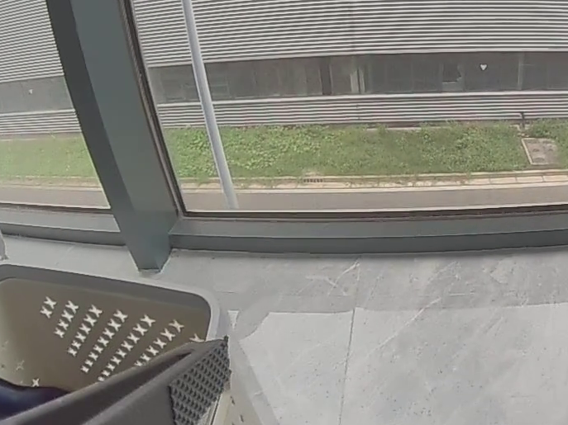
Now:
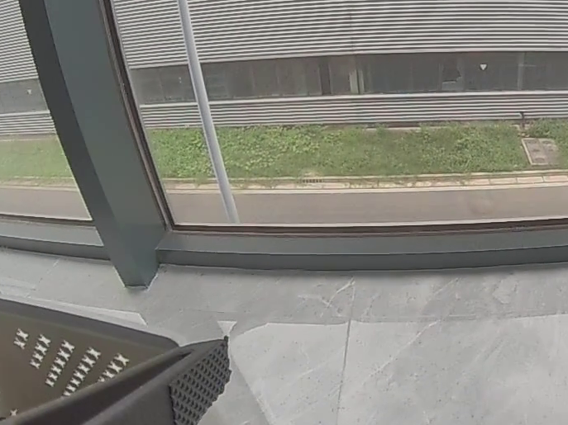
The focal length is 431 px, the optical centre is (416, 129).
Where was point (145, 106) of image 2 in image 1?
[156, 103]
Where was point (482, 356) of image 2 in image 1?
[481, 331]
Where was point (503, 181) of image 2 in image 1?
[502, 180]
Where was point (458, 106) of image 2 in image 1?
[458, 97]
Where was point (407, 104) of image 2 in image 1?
[410, 94]
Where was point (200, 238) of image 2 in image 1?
[211, 223]
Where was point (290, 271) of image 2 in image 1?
[298, 255]
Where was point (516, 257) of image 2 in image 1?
[513, 240]
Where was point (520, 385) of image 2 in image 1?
[517, 358]
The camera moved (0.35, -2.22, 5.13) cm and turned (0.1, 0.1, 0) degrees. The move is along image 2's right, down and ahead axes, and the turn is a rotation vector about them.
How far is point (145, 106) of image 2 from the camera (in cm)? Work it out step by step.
Same point in image 1: (156, 103)
Lens distortion: too large to triangulate
Depth: about 81.8 cm
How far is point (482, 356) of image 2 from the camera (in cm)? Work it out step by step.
Same point in image 1: (481, 331)
Lens distortion: too large to triangulate
Depth: about 69.8 cm
